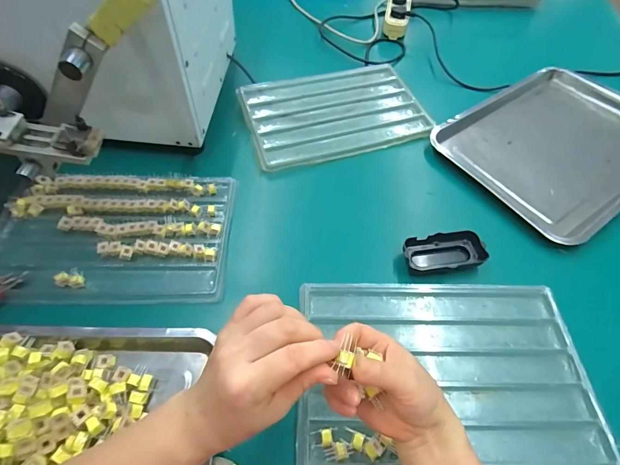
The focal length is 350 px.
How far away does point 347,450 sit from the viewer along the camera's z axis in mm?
340

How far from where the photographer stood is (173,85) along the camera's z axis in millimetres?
474

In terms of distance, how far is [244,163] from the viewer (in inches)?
22.62

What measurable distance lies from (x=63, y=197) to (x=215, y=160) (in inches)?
9.16

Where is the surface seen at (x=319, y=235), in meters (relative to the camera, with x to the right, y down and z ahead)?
(0.018, 0.005, 0.638)

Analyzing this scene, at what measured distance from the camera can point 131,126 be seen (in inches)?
21.61

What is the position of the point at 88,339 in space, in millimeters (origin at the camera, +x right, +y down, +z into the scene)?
(-253, 122, 394)

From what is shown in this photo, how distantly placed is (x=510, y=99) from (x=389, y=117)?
0.792ft

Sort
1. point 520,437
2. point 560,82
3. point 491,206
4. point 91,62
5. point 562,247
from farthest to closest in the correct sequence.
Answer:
1. point 560,82
2. point 491,206
3. point 562,247
4. point 520,437
5. point 91,62

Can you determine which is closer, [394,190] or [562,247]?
[562,247]

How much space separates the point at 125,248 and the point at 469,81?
962 mm

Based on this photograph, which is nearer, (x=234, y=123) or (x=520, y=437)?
(x=520, y=437)

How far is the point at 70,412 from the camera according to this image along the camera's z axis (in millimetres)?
332

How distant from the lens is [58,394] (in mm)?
338

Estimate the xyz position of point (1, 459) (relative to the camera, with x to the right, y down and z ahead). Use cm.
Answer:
(-27.2, 20.0, 30.5)

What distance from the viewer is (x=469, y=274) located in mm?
482

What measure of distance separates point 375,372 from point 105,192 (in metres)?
0.487

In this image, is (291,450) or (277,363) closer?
(277,363)

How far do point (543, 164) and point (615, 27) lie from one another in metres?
0.613

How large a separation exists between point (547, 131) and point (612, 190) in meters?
0.154

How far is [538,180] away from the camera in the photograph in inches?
22.32

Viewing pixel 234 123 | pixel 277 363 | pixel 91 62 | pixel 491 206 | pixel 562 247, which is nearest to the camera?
pixel 277 363

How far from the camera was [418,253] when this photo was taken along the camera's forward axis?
48.7 cm
